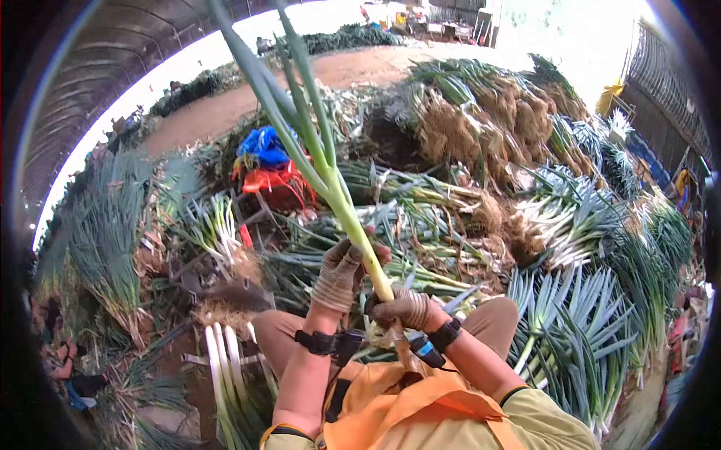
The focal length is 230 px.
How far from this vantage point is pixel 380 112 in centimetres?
196.9

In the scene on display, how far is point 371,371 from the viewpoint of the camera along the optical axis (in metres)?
0.468

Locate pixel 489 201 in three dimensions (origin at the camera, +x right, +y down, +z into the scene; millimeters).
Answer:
(611, -152, 1057)

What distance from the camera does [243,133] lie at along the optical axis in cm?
147.2

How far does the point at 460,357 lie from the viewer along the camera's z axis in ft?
1.116

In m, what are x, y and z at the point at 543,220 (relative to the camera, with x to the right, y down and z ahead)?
(1.013, -0.066, 1.069)

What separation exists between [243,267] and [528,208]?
58.85 inches

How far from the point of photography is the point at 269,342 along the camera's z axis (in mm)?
500

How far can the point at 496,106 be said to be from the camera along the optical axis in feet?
4.451

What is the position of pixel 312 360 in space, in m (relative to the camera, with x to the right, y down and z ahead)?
(-0.086, 0.195, 0.304)

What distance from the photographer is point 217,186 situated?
1.449 meters

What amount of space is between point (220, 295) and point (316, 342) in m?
0.660

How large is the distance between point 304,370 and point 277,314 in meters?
0.306

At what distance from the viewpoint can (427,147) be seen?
1392 millimetres

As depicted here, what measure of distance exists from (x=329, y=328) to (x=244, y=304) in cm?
68.0

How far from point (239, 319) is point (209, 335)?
147mm

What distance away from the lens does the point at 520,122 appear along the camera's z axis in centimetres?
139.7
